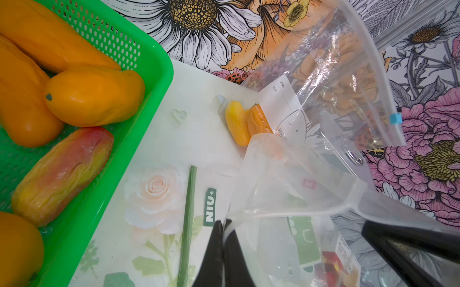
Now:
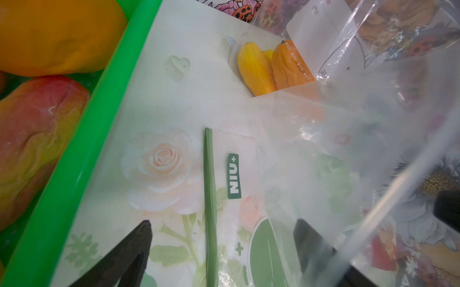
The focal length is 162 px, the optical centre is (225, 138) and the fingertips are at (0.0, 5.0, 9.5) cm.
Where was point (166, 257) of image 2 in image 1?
[146, 268]
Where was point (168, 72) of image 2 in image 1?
[169, 121]
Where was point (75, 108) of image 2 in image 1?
[104, 148]
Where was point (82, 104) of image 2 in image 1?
[108, 145]
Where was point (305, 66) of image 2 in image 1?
[267, 123]
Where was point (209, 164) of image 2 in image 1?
[191, 195]
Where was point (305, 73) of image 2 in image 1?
[267, 128]
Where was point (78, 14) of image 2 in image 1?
[118, 93]
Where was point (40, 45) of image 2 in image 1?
[94, 112]
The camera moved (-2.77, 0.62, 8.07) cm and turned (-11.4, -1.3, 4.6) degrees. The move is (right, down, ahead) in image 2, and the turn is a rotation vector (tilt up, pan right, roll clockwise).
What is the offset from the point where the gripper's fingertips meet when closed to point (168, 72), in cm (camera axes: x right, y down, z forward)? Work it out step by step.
Match in image 1: (169, 121)
Lens distortion: small, but non-square pixels can throw off triangulation
Depth ≈ 26.1 cm
Right of the camera ≈ -9.1 cm
Down from the camera ≈ -10.1 cm
Offset = (right, down, depth) - fingertips = (-9.1, -10.1, 26.1) - (0.0, 5.0, 9.5) = (-9.1, -15.1, 16.6) cm
Between the fingers? no
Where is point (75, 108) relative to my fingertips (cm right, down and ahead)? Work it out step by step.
Match in image 1: (104, 148)
Lens distortion: small
Without the rotation = (104, 148) rotated by (11.4, 1.3, -4.6) degrees = (109, 125)
Parallax in x = 109 - 75 = 34 px
Pixels from centre = 109 - 225 = -116 px
Depth = (focal length * move right - pixels from centre * move ahead) / parallax = (162 * (-2.77) - (-116) * 8.07) / 34 = (-448.74 - (-936.12)) / 34 = 487.38 / 34 = 14.3 cm
Right of the camera ≈ -13.2 cm
Down from the camera ≈ -2.5 cm
Offset = (right, down, depth) - fingertips = (-13.2, -2.5, 14.3) - (0.0, 5.0, 9.5) = (-13.2, -7.5, 4.8) cm
Between the fingers? no
